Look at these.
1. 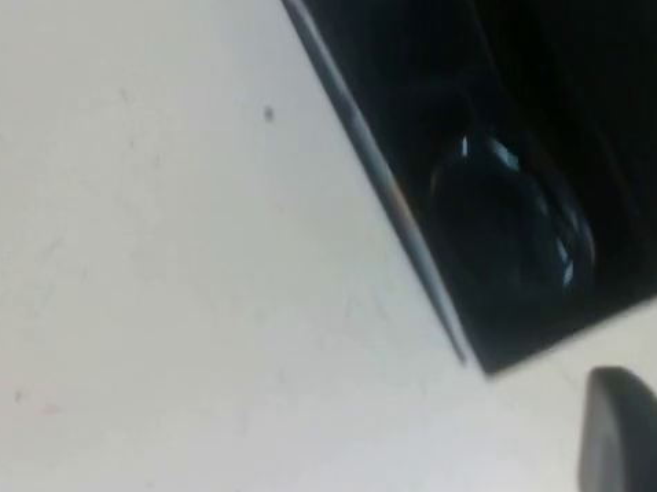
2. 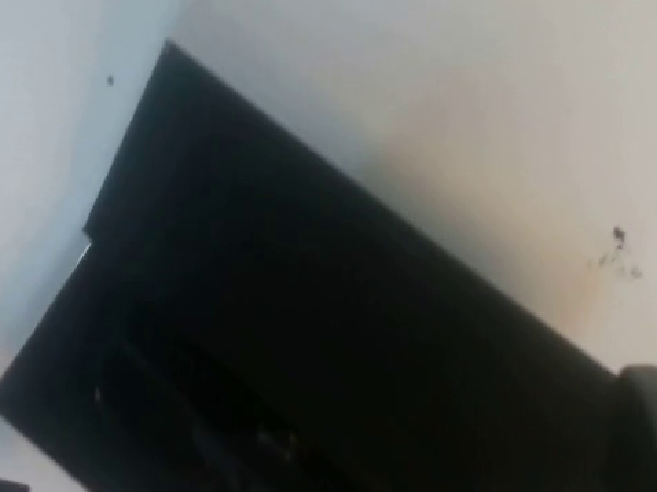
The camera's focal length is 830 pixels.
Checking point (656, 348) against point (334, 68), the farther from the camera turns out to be point (334, 68).
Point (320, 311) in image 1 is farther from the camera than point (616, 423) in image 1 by 18.0 centimetres.
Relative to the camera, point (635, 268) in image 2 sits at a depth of 26.1 centimetres.
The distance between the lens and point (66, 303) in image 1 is 27.6 centimetres.
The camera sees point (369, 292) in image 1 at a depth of 27.7 centimetres.
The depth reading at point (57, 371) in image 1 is 27.7 centimetres.
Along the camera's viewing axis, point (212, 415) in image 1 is 27.8 centimetres out.
